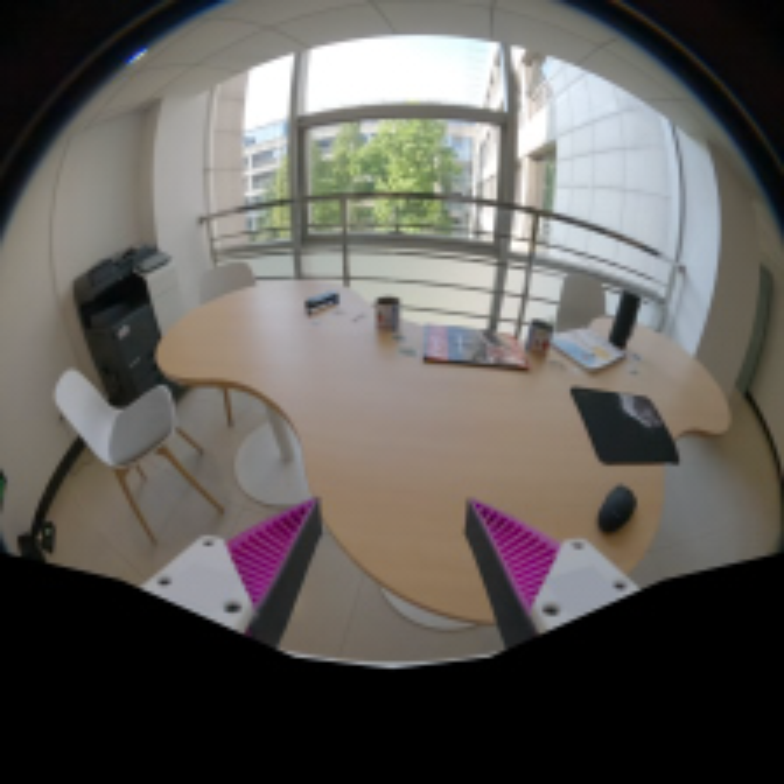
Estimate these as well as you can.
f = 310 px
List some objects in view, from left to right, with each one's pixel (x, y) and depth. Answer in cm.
- white chair: [225, 278]; 152.5 cm
- mug: [386, 309]; 84.6 cm
- magazine: [449, 344]; 81.6 cm
- mug: [540, 334]; 75.0 cm
- white chair: [582, 299]; 145.9 cm
- magazine: [593, 351]; 80.7 cm
- black computer mouse: [617, 509]; 35.7 cm
- black mouse pad: [621, 428]; 54.9 cm
- black cylindrical speaker: [628, 306]; 79.2 cm

